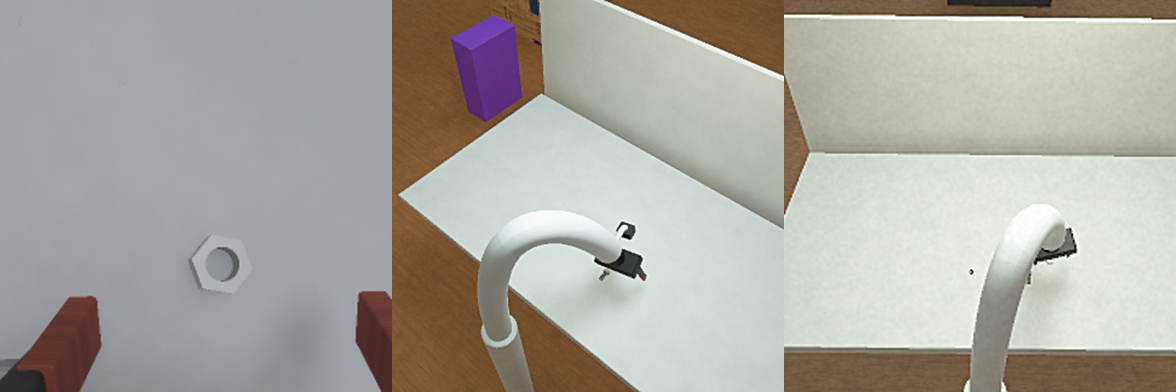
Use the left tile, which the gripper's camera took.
Operator: What's the range from the camera to the nut at (x=236, y=260)?
A) 10.6 cm
B) 31.4 cm
C) 18.2 cm
D) 54.0 cm
Robot: C)
Operator: Taking depth into account, what's the distance between the nut at (x=236, y=260) and the spot at pixel (x=150, y=325)?
A) 6.9 cm
B) 3.9 cm
C) 2.2 cm
D) 12.4 cm
Robot: B)
Operator: What's the range from the camera to the spot at pixel (x=103, y=85)?
A) 86.4 cm
B) 19.3 cm
C) 9.1 cm
D) 40.8 cm
Robot: B)
Operator: distance camera the spot at pixel (x=150, y=325)
A) 18.0 cm
B) 28.8 cm
C) 11.3 cm
D) 46.2 cm
Robot: A)
Operator: Please compare the spot at pixel (x=285, y=55) and the spot at pixel (x=3, y=284) and say which is nearer to the camera.
A) the spot at pixel (x=285, y=55)
B) the spot at pixel (x=3, y=284)
Robot: B)
